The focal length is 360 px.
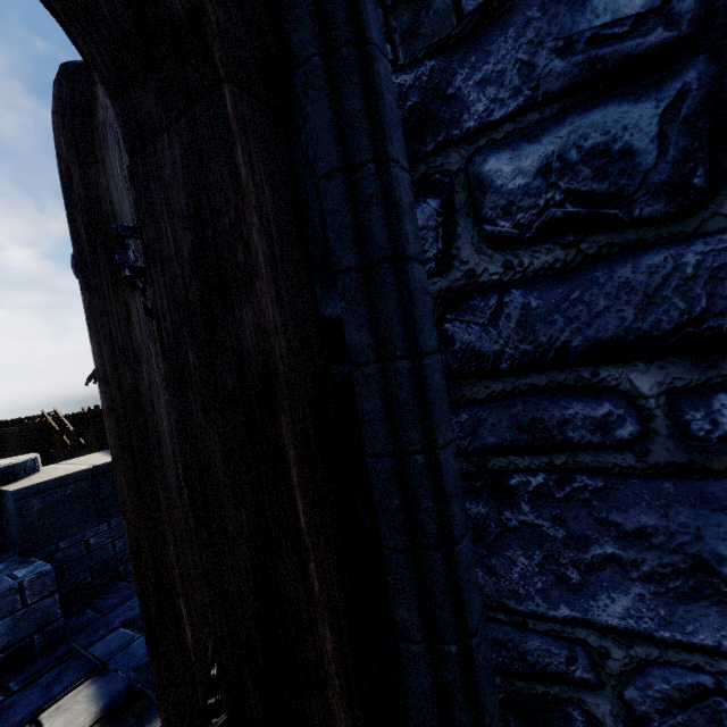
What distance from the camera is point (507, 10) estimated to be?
0.80m

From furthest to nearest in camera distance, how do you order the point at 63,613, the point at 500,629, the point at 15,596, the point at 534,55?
the point at 63,613 → the point at 15,596 → the point at 500,629 → the point at 534,55

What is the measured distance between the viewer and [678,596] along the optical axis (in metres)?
0.75

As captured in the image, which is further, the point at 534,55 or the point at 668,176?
the point at 534,55

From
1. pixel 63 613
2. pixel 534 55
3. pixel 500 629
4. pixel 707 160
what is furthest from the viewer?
pixel 63 613

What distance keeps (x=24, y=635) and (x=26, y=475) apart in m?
1.39

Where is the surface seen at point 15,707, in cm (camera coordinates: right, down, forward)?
(-195, 193, 204)

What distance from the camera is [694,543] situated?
731 mm

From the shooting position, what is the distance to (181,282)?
2.48 ft

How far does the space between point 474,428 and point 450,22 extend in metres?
0.99

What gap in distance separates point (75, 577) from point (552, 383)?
157 inches

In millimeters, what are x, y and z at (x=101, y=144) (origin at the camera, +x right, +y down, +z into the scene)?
(-608, -508, 844)

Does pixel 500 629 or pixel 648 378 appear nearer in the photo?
pixel 648 378

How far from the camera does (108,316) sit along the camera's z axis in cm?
82

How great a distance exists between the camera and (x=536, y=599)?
90cm

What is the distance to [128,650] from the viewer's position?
7.62 ft

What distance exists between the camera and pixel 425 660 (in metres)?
0.70

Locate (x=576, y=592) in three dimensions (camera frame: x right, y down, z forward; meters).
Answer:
(0.50, 0.54, 0.85)

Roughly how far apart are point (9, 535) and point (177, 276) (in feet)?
11.9

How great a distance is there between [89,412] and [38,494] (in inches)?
1136

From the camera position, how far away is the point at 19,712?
2.00 metres

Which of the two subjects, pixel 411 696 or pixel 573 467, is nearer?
pixel 411 696

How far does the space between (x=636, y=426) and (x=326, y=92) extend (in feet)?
2.99
